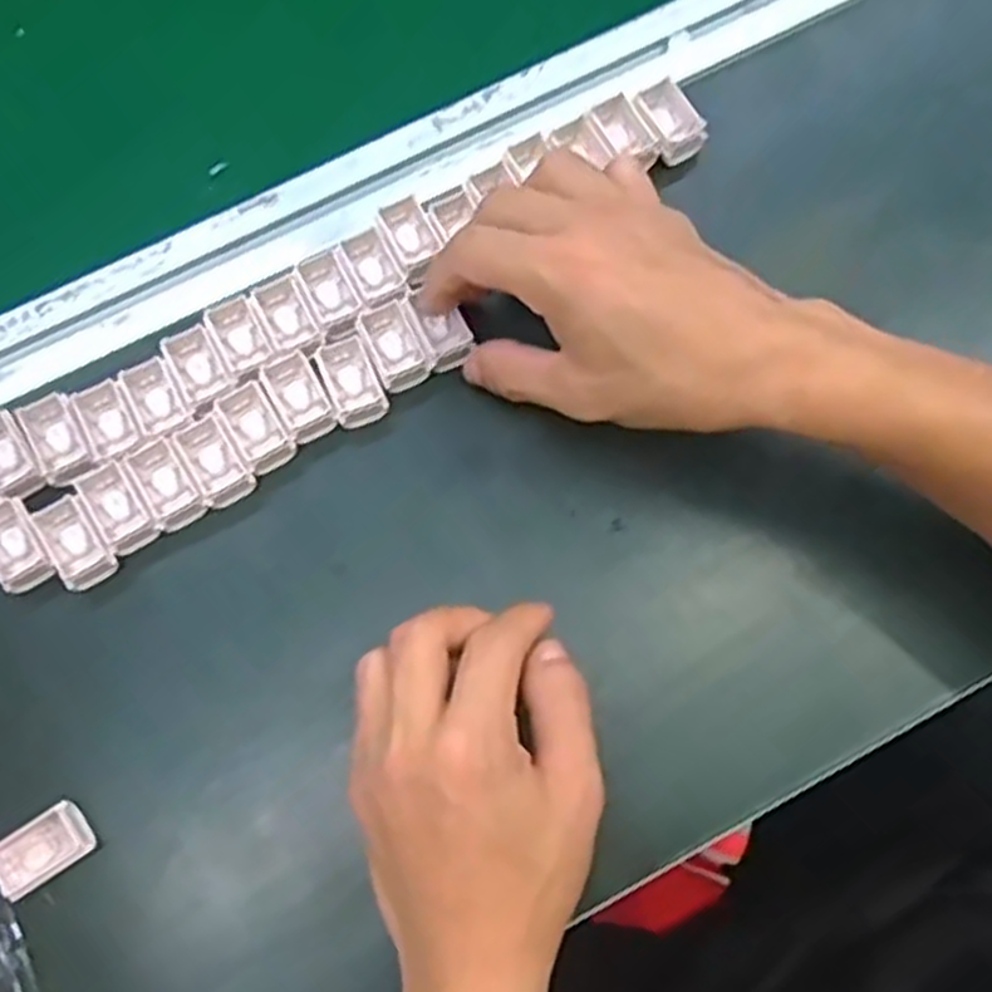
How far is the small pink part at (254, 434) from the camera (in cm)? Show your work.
Edge pixels: (232, 391), (278, 467)
Actual span ≈ 3.7 cm
Apparent span = √((278 − 232)² + (467 − 391)²) = 89 px
Focal length ≈ 940 px
Distance = focal length × actual span / apparent span = 940 × 3.7 / 89 = 39.1 cm
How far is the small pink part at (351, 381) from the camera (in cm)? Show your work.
Edge pixels: (336, 340), (370, 424)
Actual span ≈ 3.8 cm
Apparent span = √((370 − 336)² + (424 − 340)²) = 91 px
Distance = focal length × actual span / apparent span = 940 × 3.8 / 91 = 39.3 cm
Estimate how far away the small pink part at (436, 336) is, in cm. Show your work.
Edge pixels: (416, 290), (451, 370)
Actual span ≈ 3.7 cm
Apparent span = √((451 − 416)² + (370 − 290)²) = 87 px
Distance = focal length × actual span / apparent span = 940 × 3.7 / 87 = 40.0 cm
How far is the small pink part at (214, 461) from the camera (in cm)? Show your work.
Edge pixels: (192, 422), (237, 502)
Actual span ≈ 3.8 cm
Apparent span = √((237 − 192)² + (502 − 422)²) = 92 px
Distance = focal length × actual span / apparent span = 940 × 3.8 / 92 = 38.8 cm
